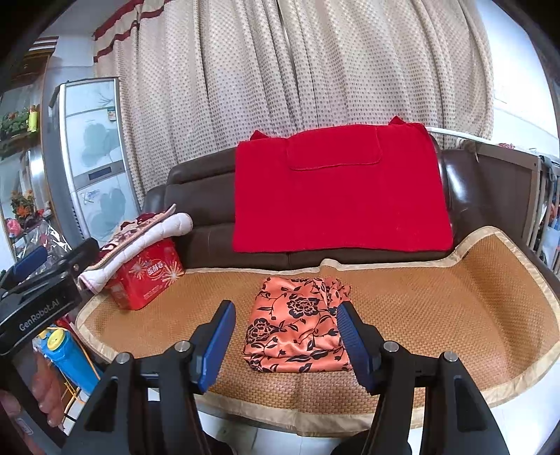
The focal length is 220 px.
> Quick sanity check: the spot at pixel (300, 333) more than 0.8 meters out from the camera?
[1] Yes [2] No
[2] No
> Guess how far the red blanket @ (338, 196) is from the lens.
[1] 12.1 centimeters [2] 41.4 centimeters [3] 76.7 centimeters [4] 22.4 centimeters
[3] 76.7 centimeters
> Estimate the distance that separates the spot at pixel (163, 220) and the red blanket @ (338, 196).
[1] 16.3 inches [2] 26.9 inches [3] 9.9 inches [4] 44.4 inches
[2] 26.9 inches
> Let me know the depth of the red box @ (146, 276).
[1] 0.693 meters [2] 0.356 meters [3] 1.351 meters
[1] 0.693 meters
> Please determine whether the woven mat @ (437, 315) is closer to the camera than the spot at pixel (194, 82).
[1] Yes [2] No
[1] Yes
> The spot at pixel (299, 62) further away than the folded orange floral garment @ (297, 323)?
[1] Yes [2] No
[1] Yes
